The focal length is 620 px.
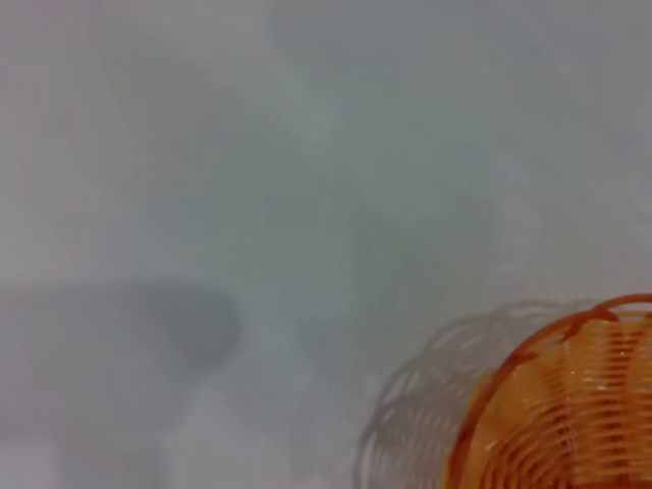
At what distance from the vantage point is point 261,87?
25.8 centimetres

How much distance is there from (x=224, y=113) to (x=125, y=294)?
83 millimetres

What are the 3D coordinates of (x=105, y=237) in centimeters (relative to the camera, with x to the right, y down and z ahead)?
(-7.8, -0.3, 22.7)

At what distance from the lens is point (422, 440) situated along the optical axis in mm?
228

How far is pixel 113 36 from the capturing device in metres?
0.251

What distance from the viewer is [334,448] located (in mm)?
221

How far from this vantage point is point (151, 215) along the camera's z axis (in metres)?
0.233

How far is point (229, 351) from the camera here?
8.80 inches

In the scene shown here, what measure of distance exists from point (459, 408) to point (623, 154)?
14.3 centimetres

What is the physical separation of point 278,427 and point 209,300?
0.052m

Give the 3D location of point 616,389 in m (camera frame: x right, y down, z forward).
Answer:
(0.109, 0.052, 0.229)

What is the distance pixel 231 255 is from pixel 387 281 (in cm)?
6.2

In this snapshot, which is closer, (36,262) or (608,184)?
(36,262)

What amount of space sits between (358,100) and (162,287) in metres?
0.114

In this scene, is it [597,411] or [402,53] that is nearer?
[597,411]

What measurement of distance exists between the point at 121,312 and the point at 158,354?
20mm

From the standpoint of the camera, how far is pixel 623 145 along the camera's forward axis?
28.7 centimetres

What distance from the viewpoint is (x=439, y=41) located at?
0.284 m

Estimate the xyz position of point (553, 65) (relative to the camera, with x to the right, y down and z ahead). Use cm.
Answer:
(10.9, -8.5, 29.3)

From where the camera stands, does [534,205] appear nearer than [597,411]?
No

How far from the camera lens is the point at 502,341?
0.246m
